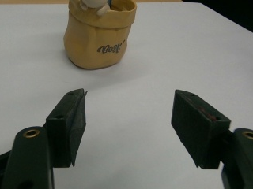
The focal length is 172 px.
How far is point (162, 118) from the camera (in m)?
0.197
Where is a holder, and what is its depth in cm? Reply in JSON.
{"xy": [100, 33], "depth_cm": 19.0}
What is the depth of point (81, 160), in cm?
14.4
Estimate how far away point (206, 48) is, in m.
0.357
